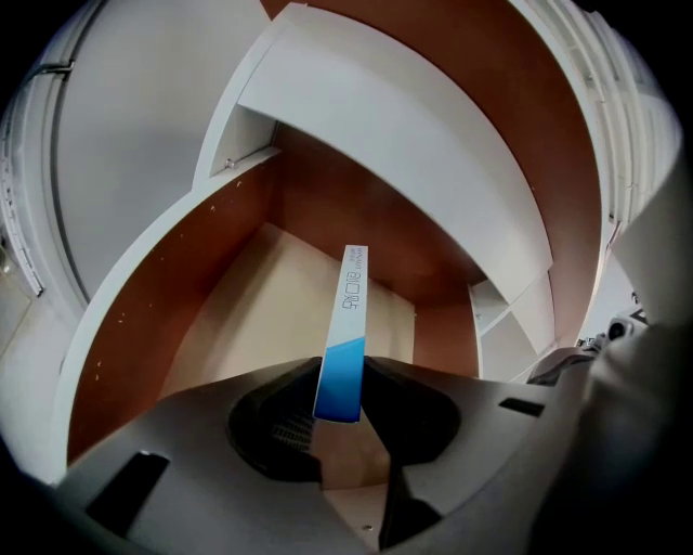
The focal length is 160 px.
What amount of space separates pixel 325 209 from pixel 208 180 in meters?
0.11

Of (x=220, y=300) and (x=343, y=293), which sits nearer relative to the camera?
(x=343, y=293)

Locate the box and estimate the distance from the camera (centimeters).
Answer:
[347, 325], 10.1 centimeters

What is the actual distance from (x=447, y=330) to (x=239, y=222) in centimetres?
27.4

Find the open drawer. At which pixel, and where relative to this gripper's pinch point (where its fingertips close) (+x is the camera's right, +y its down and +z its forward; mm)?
[245,314], offset (-106, -17, 38)

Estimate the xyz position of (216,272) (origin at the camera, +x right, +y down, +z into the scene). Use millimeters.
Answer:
(-122, -5, 134)

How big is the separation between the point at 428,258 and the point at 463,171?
0.12 m

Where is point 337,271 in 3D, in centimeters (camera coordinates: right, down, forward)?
(-0.9, -0.9, 22.2)

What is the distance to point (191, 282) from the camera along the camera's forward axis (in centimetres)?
9.9

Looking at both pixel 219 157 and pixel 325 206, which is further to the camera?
pixel 325 206

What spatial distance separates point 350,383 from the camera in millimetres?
84

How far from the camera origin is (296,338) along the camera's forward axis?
163mm

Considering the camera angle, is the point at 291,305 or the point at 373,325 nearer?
the point at 291,305

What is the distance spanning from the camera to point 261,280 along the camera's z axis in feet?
0.56

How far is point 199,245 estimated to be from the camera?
9.1 centimetres

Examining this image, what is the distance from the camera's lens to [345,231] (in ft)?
0.62

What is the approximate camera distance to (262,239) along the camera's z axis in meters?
0.19

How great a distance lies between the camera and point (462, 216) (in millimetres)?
92

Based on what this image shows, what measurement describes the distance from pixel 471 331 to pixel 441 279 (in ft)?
0.26
